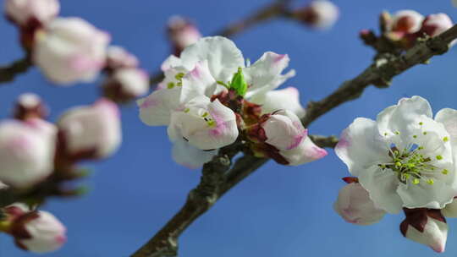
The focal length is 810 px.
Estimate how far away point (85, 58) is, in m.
0.131
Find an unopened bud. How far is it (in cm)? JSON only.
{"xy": [90, 131], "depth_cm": 12.5}
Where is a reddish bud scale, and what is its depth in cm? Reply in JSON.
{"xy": [419, 218], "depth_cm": 17.2}
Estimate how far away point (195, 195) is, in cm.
17.8
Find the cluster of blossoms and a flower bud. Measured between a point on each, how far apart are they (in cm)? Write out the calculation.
Cluster of blossoms: pixel (228, 106), depth ≈ 17.1 cm
Flower bud: pixel (70, 51), depth ≈ 13.2 cm
Difference in the image plane ≈ 2.7 cm
Depth difference = 17.1 - 13.2 = 3.9 cm
Total distance = √(difference in the image plane² + depth difference²) = √(2.7² + 3.9²) = 4.7 cm
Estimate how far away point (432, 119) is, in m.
0.174
